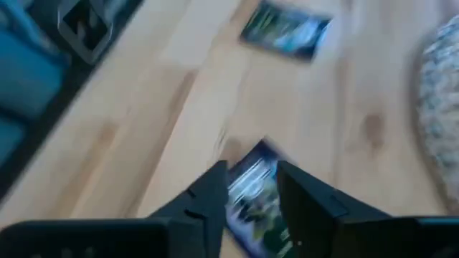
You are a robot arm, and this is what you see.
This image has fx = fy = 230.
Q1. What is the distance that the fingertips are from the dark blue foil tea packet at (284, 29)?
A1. The gap is 171 millimeters.

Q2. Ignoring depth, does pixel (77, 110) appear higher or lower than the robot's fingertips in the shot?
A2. Pixel (77, 110) is higher in the shot.

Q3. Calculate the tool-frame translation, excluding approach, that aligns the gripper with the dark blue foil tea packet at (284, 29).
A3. Go 38 millimeters to the right and 67 millimeters up.

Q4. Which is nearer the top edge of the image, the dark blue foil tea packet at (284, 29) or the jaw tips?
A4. The dark blue foil tea packet at (284, 29) is closer to the top edge than the jaw tips.

